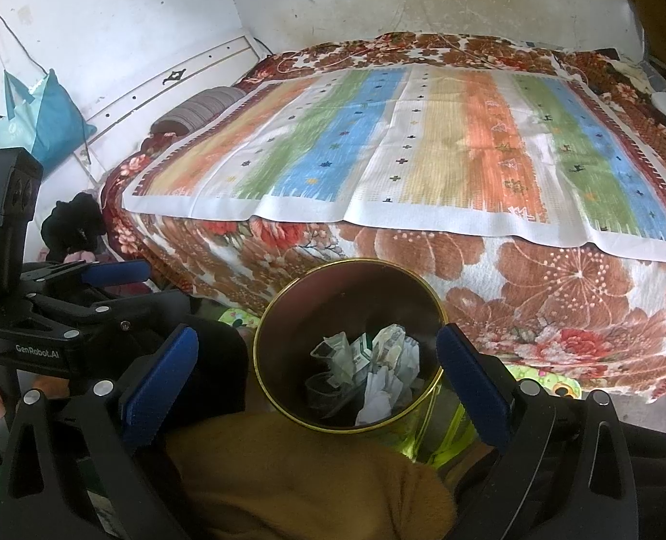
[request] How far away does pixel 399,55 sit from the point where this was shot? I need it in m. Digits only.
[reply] 0.987
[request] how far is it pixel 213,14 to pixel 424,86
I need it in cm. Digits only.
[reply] 127.5
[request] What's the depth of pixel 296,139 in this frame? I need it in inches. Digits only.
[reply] 24.3
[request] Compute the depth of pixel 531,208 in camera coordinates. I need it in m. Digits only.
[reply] 0.344
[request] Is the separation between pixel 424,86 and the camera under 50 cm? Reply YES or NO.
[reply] NO
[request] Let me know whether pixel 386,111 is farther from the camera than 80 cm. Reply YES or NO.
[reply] NO
